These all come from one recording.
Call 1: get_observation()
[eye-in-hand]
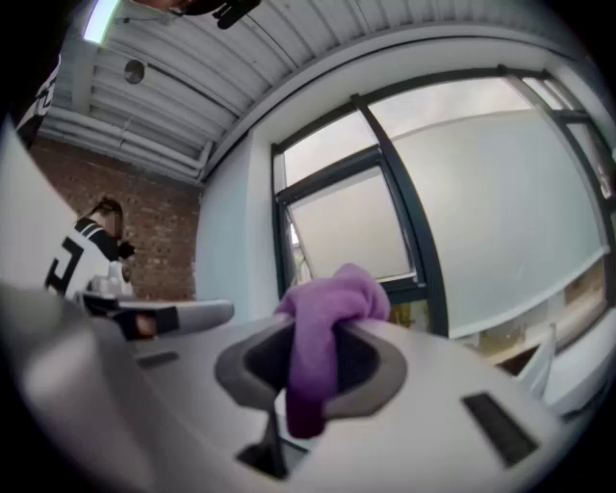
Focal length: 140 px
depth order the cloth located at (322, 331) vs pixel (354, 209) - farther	Pixel (354, 209).
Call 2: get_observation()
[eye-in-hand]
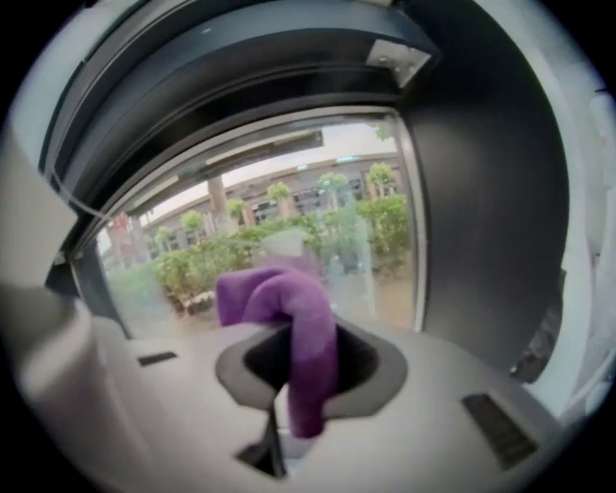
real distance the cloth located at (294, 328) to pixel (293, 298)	1.9 cm.
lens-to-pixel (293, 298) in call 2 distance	8.9 cm.
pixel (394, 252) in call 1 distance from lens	87.0 cm.
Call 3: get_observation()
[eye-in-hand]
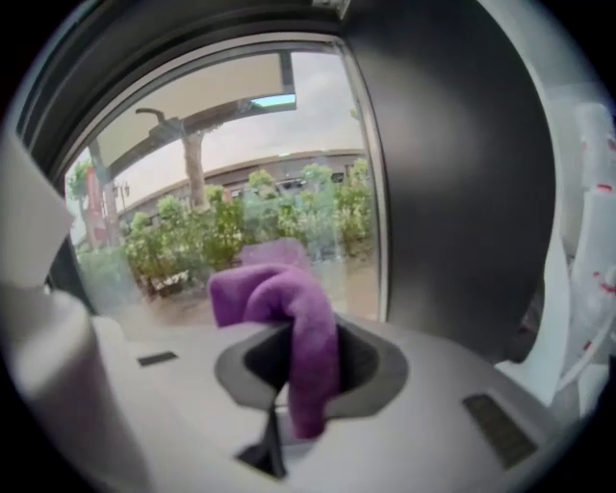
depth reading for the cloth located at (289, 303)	9.0 cm.
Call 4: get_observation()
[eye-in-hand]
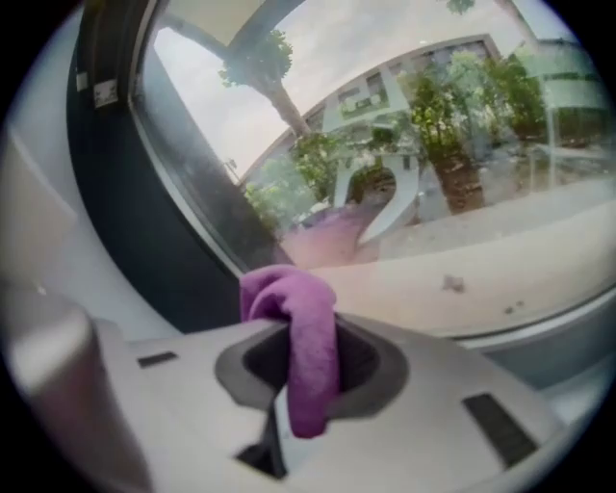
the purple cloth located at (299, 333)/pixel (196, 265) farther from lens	Pixel (196, 265).
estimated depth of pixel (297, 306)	8.7 cm.
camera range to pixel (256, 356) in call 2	5.8 cm.
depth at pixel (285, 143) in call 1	131.1 cm.
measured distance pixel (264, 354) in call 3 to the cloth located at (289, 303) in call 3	3.4 cm.
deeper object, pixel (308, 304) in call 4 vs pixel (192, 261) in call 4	Pixel (192, 261) in call 4.
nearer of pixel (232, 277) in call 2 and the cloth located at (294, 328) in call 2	The cloth located at (294, 328) in call 2.
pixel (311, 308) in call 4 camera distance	8.8 cm.
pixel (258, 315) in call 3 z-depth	9.3 cm.
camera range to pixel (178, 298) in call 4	14.9 cm.
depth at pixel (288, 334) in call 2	8.3 cm.
